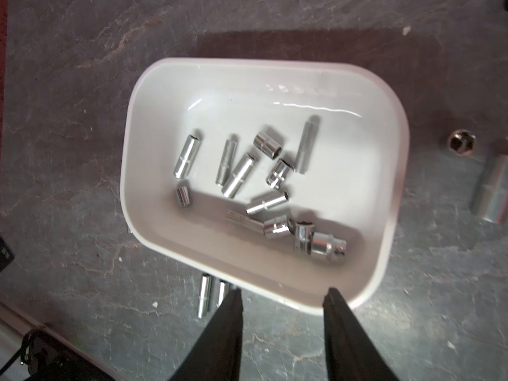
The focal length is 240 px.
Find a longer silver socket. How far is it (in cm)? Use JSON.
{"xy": [189, 151], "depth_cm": 27.4}
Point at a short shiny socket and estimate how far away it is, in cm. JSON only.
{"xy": [266, 144], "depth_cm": 24.0}
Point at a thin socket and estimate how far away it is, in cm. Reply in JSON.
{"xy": [231, 145], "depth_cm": 25.8}
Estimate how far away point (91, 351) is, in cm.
36.5
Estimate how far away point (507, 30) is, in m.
0.178
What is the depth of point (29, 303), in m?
0.425
